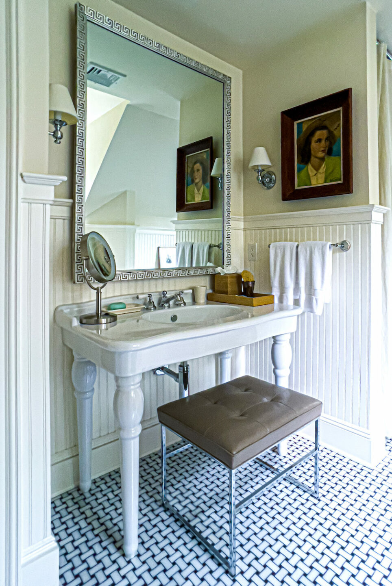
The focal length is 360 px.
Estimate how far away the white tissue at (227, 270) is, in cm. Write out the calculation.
Endpoints: (215, 271), (237, 268)
Real size ≈ 12.4 cm
Size in the image = √((237 − 215)² + (271 − 268)²) = 22 px
Distance from the camera = focal length × real size ÷ size in the image = 360 × 12.4 ÷ 22 = 202.9 cm
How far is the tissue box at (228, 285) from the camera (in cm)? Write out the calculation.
Endpoints: (214, 284), (241, 284)
Real size ≈ 15.4 cm
Size in the image = 241 − 214 = 27 px
Distance from the camera = focal length × real size ÷ size in the image = 360 × 15.4 ÷ 27 = 205.3 cm
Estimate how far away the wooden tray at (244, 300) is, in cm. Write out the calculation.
Endpoints: (207, 299), (273, 299)
Real size ≈ 34.1 cm
Size in the image = 273 − 207 = 66 px
Distance from the camera = focal length × real size ÷ size in the image = 360 × 34.1 ÷ 66 = 186.0 cm
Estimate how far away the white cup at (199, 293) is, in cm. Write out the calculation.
Endpoints: (200, 285), (200, 304)
Real size ≈ 10.2 cm
Size in the image = 304 − 285 = 19 px
Distance from the camera = focal length × real size ÷ size in the image = 360 × 10.2 ÷ 19 = 193.3 cm
